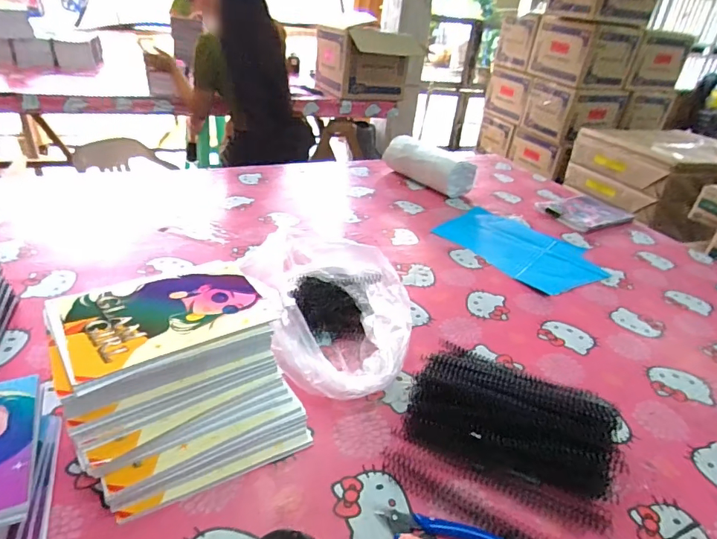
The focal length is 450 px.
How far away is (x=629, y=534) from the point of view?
17.73 inches

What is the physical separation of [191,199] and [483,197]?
2.419 feet

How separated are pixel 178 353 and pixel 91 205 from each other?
704mm

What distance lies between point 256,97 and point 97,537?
1519mm

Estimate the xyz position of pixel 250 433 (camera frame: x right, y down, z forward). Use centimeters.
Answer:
(-11.4, 17.3, 47.7)

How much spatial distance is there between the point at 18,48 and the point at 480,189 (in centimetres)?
224.4

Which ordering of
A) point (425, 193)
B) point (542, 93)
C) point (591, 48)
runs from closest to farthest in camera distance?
point (425, 193) < point (591, 48) < point (542, 93)

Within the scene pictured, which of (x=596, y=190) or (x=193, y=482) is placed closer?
(x=193, y=482)

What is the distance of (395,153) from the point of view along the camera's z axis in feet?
4.202

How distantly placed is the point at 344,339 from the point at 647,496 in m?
0.398

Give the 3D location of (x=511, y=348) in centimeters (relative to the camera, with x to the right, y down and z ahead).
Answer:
(23.2, 11.9, 68.6)

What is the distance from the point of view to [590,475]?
0.483 m

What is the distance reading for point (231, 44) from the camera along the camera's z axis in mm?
1520

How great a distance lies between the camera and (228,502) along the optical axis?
0.442 metres

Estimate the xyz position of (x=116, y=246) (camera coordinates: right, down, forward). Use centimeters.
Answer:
(-44.2, -4.3, 82.3)

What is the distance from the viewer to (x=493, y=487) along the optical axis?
478 millimetres

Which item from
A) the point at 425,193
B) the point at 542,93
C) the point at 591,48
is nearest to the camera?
the point at 425,193

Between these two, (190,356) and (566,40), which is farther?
(566,40)

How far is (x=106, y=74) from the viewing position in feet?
7.673

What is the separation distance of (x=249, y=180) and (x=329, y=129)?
1.205 m

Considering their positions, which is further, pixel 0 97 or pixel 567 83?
pixel 567 83

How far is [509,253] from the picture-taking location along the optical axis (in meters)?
0.933

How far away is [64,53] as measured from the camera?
2195 millimetres
